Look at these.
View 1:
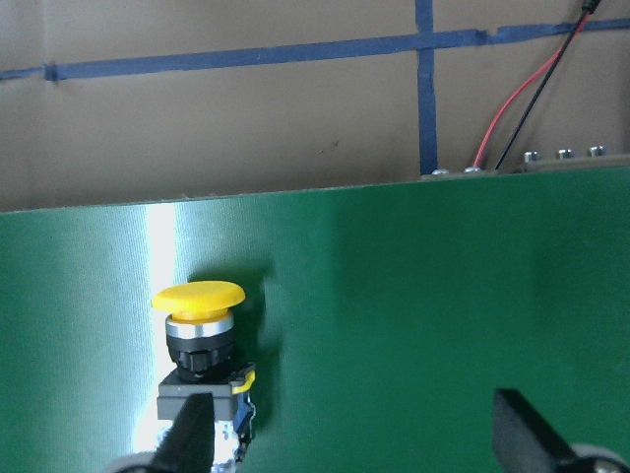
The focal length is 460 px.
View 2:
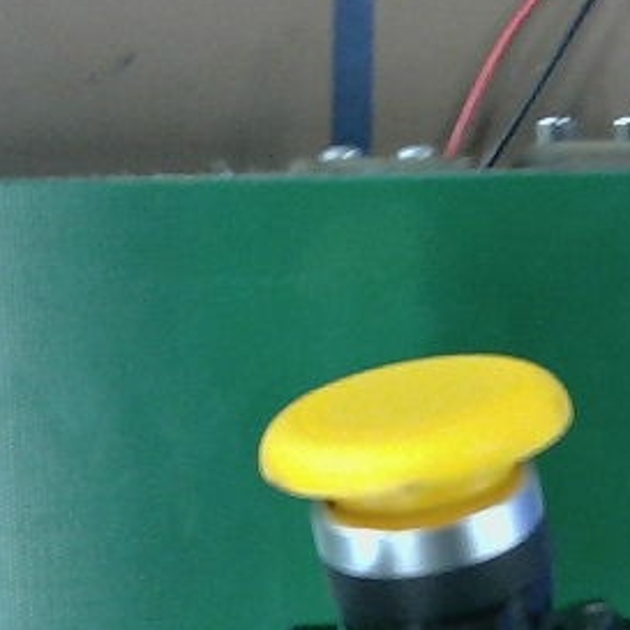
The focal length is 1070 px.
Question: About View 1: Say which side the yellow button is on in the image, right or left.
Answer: left

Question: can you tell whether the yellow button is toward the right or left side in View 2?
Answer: right

